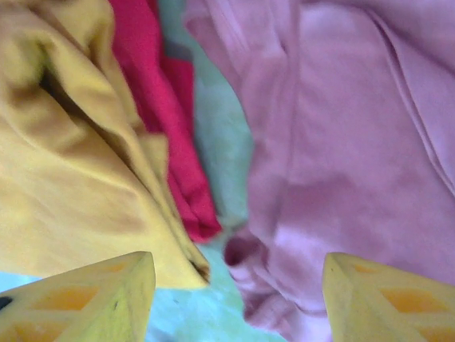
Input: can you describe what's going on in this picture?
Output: a few pieces of crumpled fabric are lying on a pale teal surface: a mustard yellow one on the left, a red one partly tucked beside it, and a big mauve one on the right. two yellow gripper fingers poke in from the bottom of the view, with nothing held between them.
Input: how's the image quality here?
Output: a bit soft and grainy
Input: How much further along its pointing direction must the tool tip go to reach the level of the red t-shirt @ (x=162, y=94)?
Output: Close to 97 mm.
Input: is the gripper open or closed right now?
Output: it's open, with a clear gap between the fingers.
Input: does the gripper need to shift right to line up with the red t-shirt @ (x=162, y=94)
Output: no
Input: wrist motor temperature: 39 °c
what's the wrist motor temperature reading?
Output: it's reading 39 °c.
